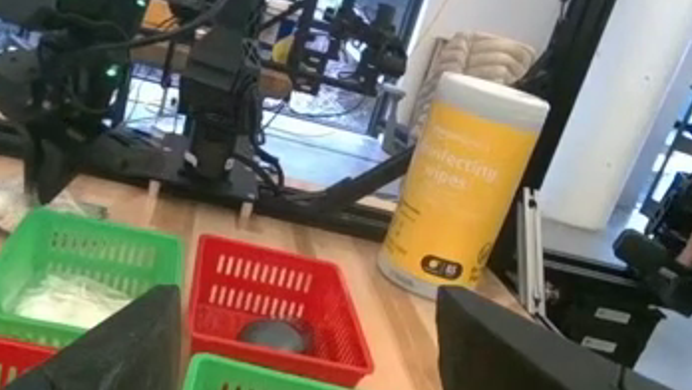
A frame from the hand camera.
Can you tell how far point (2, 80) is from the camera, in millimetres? Approx. 429 millimetres
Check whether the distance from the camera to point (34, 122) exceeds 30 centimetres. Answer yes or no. Yes
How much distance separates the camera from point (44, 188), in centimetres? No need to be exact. Approx. 51 centimetres
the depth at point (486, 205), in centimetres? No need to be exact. Approx. 64 centimetres
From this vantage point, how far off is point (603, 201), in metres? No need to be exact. Approx. 4.60 metres
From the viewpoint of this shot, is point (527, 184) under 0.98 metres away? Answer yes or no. Yes
